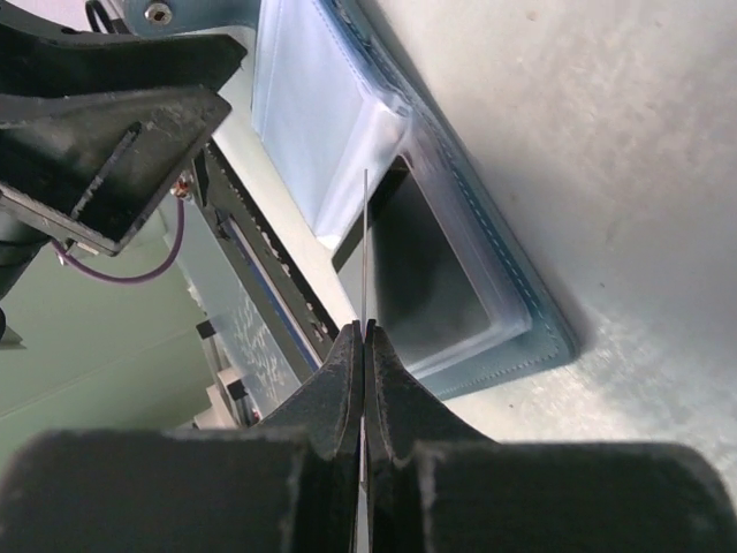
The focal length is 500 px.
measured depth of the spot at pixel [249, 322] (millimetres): 492
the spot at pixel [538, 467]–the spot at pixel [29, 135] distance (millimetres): 221
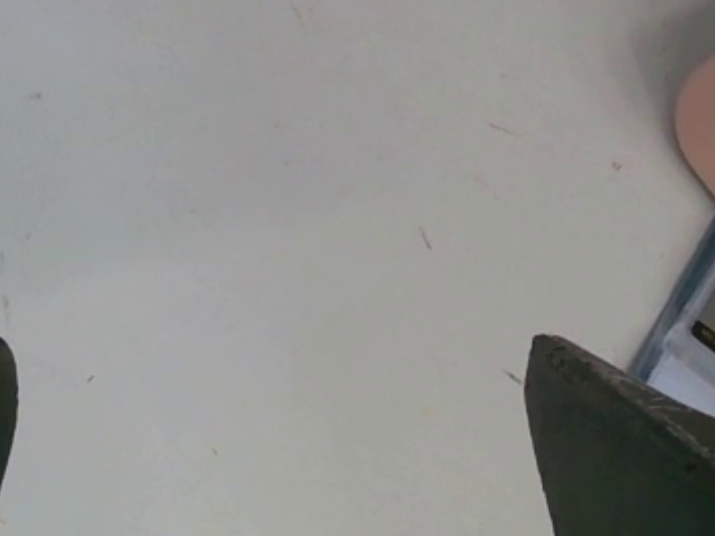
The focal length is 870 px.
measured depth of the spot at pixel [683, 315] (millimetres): 402
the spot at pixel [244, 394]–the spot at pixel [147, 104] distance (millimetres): 128
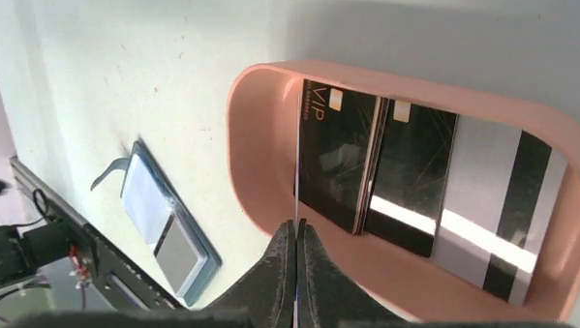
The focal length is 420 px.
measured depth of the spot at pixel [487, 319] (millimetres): 188
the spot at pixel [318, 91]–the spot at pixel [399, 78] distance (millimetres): 51
